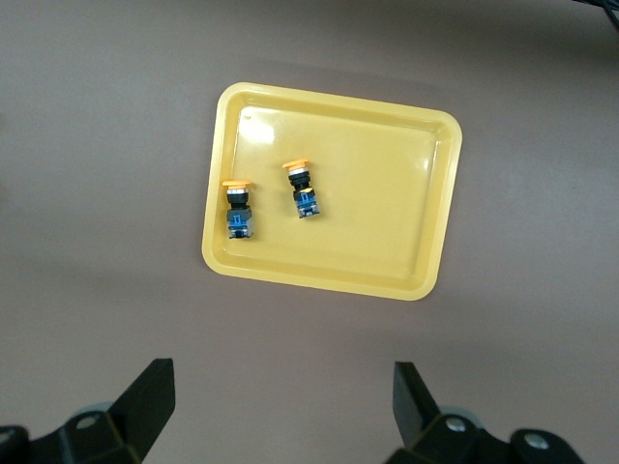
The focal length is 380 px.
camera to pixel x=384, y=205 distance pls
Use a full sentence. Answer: The range from the camera to pixel x=384, y=205 is 545 millimetres.
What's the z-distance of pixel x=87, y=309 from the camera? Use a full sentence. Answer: Looking through the camera, pixel x=87, y=309 is about 566 millimetres away.
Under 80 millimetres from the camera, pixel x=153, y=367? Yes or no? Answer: No
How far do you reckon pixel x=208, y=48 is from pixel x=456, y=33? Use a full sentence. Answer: The distance of pixel x=208, y=48 from pixel x=456, y=33 is about 348 millimetres.
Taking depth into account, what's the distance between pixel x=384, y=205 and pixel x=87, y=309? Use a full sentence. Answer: A straight line from pixel x=384, y=205 to pixel x=87, y=309 would be 475 millimetres long.
